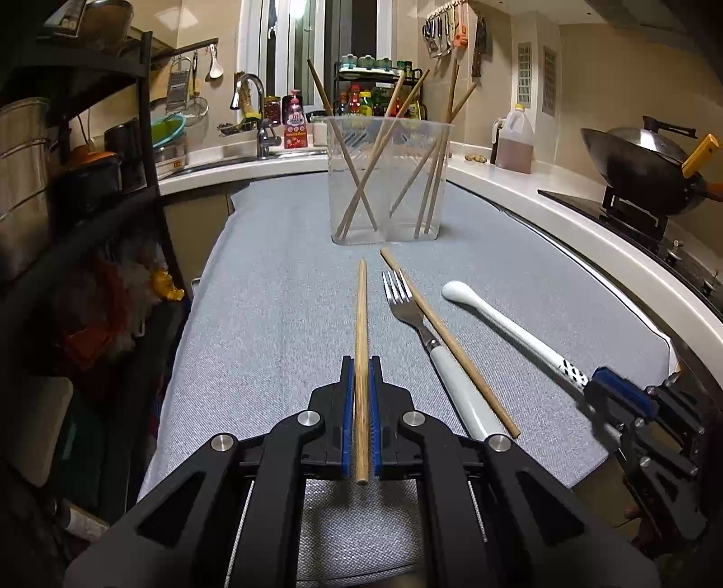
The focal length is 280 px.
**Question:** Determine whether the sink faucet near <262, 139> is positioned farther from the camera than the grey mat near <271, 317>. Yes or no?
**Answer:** yes

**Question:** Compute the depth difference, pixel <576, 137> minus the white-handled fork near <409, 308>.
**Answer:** 0.441 m

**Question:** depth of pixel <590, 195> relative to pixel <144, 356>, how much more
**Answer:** 0.092 m

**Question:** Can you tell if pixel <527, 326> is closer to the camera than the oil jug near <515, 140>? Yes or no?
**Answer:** yes

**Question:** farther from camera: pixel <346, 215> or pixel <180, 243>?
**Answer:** pixel <180, 243>

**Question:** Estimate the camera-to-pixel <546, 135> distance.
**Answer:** 0.752 m

